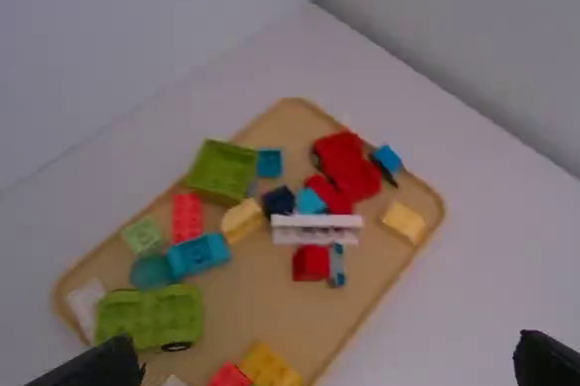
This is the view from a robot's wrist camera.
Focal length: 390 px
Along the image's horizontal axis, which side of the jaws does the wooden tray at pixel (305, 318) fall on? Left
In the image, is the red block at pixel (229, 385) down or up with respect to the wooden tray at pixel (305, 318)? Down
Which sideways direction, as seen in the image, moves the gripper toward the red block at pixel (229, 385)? Left
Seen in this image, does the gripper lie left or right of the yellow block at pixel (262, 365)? Right
